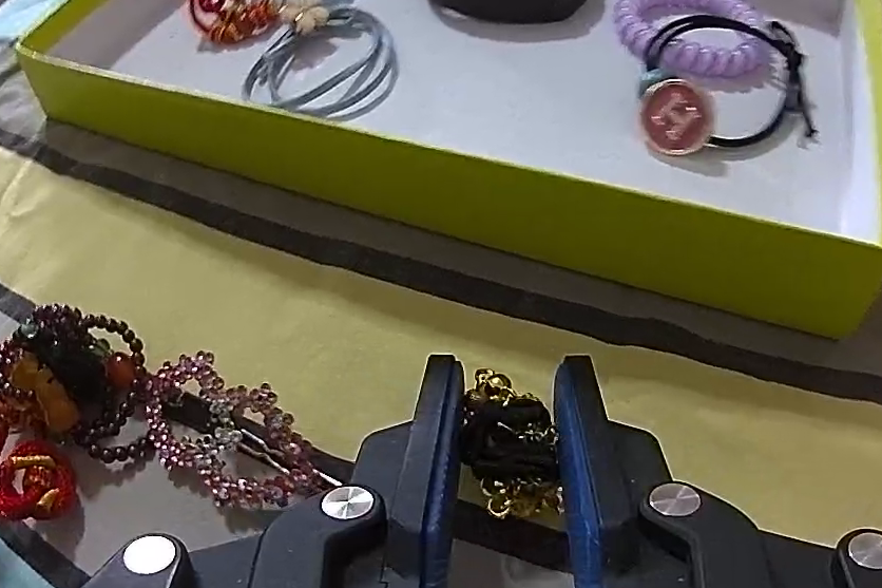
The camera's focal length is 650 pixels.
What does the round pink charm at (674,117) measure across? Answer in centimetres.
That'd be about 2.1 cm.
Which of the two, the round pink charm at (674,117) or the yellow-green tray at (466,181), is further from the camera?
The round pink charm is the more distant one.
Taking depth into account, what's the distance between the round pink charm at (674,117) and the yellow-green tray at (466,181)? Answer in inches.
Around 2.6 in.
